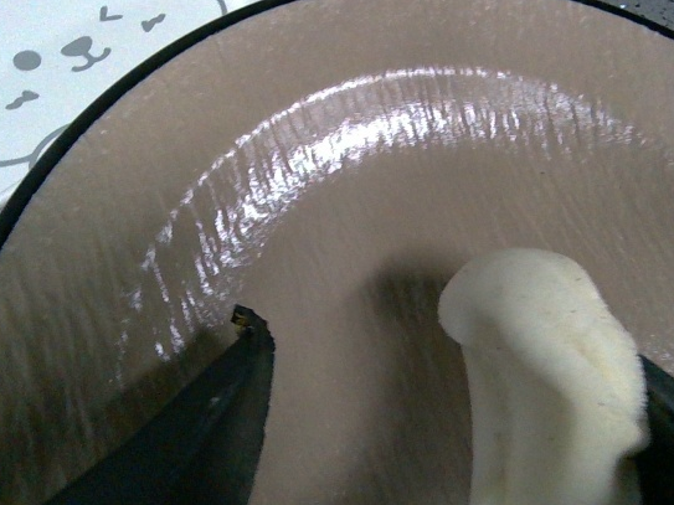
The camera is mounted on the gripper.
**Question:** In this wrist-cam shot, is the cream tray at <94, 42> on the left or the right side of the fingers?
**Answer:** Left

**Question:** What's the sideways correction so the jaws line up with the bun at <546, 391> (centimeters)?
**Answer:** 1.7 cm to the right

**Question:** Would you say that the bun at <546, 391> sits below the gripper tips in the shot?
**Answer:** Yes

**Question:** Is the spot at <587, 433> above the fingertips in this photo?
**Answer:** No

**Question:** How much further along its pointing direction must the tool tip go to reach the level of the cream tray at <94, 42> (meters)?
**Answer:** 0.120 m

